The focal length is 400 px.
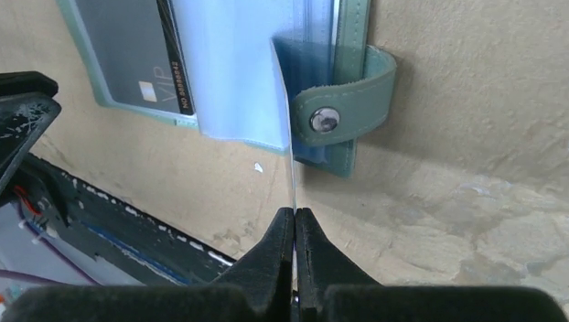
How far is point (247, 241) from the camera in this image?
0.859 ft

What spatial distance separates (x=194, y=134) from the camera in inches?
9.01

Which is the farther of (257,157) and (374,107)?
(257,157)

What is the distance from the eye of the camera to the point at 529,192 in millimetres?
138

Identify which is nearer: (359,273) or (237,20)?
(359,273)

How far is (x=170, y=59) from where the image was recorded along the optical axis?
18.9 centimetres

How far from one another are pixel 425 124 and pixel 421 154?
1.3cm

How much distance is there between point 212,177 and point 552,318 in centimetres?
22.2

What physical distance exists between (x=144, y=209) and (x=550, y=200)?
28.1 cm

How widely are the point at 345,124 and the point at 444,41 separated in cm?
4.1

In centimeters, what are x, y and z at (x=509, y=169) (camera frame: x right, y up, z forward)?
(8.0, -0.3, 13.8)

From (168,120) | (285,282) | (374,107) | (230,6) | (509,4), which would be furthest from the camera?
(168,120)

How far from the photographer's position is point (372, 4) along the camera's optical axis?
0.438ft

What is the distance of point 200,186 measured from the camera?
25.7 cm

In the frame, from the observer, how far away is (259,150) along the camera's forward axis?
0.206m

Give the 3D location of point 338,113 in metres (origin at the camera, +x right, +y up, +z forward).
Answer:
(0.017, 0.015, 0.129)

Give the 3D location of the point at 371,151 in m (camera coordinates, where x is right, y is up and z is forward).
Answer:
(0.037, 0.004, 0.167)

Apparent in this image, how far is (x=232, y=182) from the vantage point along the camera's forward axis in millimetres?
234

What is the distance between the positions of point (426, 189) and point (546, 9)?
0.255ft

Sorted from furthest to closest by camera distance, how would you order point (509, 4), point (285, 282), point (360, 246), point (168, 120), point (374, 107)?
point (168, 120), point (360, 246), point (374, 107), point (509, 4), point (285, 282)

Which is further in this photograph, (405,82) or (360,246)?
(360,246)

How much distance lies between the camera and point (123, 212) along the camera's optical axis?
1.125 ft

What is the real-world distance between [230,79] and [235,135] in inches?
1.22
